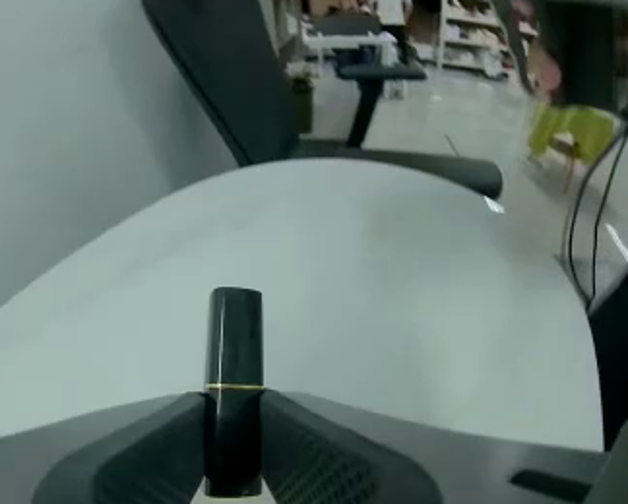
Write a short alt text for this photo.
A gripper holds a shiny black tube with a gold band over a white table.
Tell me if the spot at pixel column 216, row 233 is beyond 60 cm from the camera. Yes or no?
no
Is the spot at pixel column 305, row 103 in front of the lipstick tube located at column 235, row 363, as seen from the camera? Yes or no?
no
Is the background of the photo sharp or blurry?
Somewhat blurry
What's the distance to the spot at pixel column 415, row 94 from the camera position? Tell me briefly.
Around 283.2 cm.
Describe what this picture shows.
Two dark gripper fingers hold a glossy black tube with a thin gold ring at a rounded white table, with a dark office chair behind it and a cluttered room in the background.
